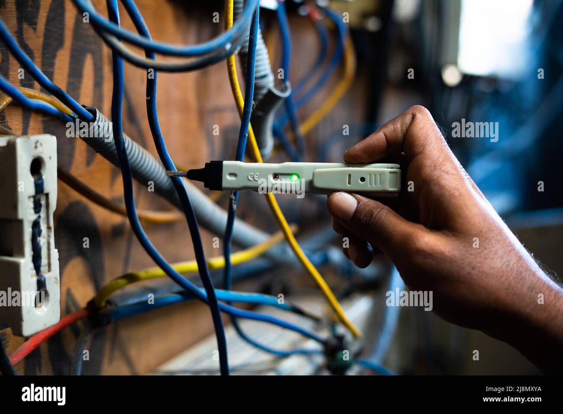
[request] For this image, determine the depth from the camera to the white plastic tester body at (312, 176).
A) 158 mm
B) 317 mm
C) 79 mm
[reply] B) 317 mm
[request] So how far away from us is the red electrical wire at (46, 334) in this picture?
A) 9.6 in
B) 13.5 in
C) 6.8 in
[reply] B) 13.5 in
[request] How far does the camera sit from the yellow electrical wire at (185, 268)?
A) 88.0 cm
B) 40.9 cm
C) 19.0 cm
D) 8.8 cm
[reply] B) 40.9 cm
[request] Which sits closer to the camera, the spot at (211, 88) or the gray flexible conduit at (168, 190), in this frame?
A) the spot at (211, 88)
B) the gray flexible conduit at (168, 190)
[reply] B) the gray flexible conduit at (168, 190)
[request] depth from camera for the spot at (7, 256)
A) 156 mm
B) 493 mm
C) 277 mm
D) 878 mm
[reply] C) 277 mm
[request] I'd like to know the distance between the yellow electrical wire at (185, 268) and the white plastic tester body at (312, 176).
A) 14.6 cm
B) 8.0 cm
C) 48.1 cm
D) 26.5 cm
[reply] A) 14.6 cm
